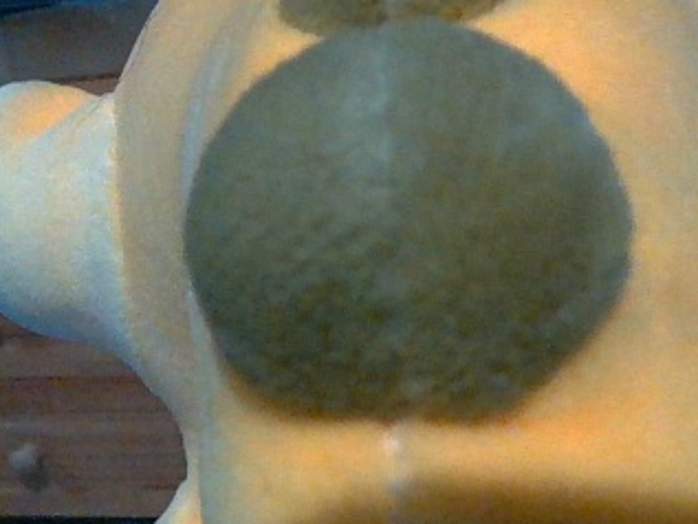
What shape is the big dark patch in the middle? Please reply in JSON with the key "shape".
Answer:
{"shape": "round"}
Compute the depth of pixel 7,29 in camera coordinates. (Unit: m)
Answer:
0.85
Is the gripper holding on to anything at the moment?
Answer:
No gripper fingers are visible in the photo, so I can't see it holding anything.
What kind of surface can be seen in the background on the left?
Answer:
There is a brown wooden surface with horizontal lines, like planks or boards.
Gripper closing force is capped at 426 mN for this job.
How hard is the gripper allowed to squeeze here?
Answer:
The gripper may close with a force of up to 426 mN.
